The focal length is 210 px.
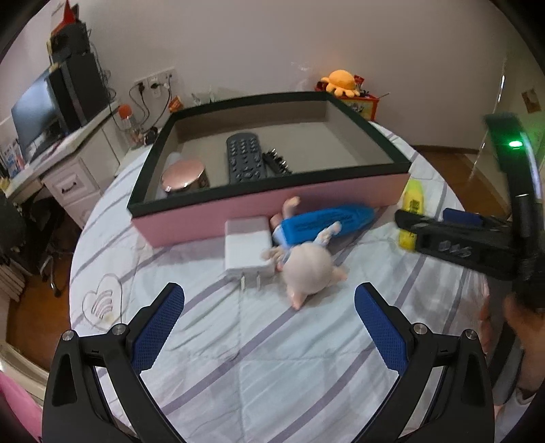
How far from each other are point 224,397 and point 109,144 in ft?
3.69

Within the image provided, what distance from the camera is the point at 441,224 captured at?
0.11 meters

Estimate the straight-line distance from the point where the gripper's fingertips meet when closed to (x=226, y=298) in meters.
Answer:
0.05

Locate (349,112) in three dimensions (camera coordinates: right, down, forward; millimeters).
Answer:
(124, -168, 267)

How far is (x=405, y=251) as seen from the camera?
173 millimetres

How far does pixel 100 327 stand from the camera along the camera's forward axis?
0.14 m

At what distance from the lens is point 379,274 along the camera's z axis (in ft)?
0.53

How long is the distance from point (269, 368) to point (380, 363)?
8.4 cm

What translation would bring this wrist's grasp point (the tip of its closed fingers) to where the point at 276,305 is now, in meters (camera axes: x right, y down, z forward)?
(0.007, 0.029, 0.025)

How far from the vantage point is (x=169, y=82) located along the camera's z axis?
85.5 centimetres

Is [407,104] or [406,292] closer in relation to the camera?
[406,292]

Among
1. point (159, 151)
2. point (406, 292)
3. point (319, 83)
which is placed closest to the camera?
point (406, 292)

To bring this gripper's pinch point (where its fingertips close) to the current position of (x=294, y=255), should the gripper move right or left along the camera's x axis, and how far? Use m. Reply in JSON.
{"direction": "right", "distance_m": 0.020}

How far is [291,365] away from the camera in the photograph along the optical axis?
0.12 metres

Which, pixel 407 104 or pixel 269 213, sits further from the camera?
pixel 407 104

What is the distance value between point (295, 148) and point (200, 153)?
142 millimetres

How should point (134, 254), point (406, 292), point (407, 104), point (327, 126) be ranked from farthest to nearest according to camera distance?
point (407, 104) > point (327, 126) > point (134, 254) > point (406, 292)

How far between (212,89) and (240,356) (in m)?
1.20

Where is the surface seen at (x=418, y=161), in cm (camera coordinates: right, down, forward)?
(24.5, -10.2, 26.6)

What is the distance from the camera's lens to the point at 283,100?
31.8cm

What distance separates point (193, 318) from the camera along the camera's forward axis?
0.490 feet

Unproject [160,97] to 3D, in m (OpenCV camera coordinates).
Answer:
(-0.585, -0.691, 0.892)

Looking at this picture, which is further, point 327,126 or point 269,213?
point 327,126

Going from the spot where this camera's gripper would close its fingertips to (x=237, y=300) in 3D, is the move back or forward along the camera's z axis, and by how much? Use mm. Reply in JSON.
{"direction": "forward", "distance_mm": 29}

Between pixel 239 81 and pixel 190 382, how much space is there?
4.008ft

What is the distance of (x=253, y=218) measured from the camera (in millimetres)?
189

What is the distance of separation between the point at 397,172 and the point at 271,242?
14.4cm
